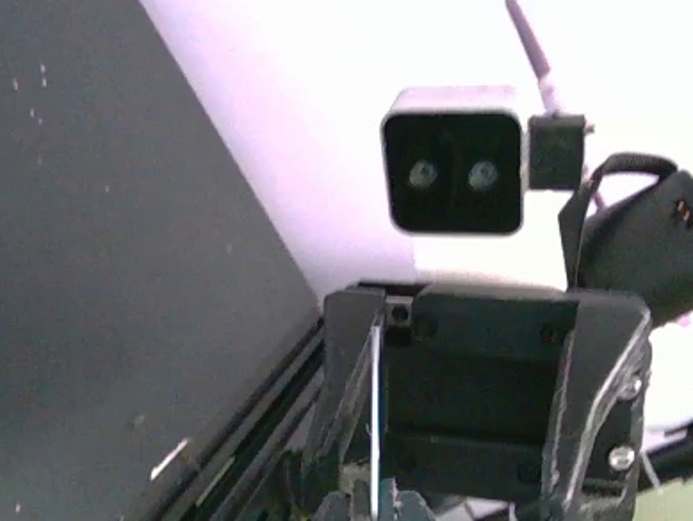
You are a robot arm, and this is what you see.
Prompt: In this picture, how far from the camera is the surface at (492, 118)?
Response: Approx. 19.6 centimeters

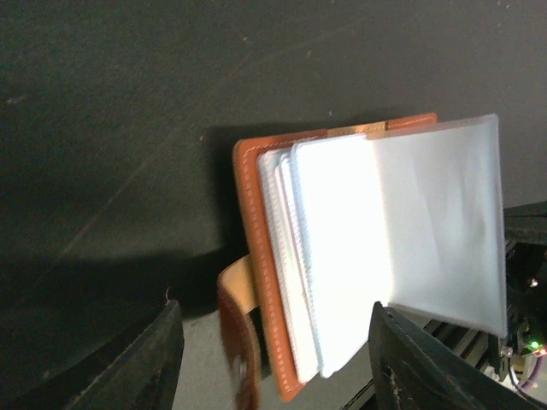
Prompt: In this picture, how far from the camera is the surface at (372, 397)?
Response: Approx. 19.6 centimeters

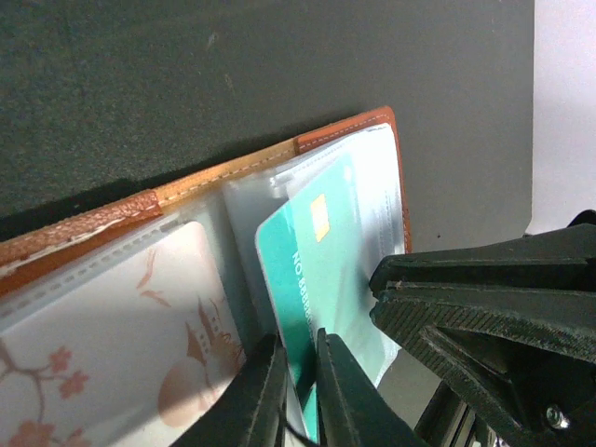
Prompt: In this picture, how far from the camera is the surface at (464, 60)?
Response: Approx. 23.1 centimeters

